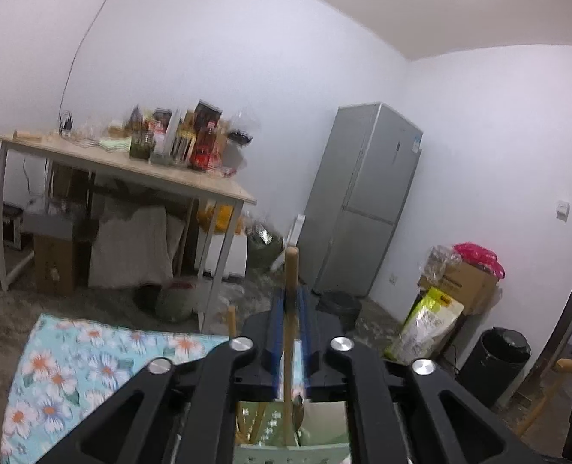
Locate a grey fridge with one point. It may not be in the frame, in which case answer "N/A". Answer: (363, 201)
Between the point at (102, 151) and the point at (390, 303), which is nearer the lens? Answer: The point at (102, 151)
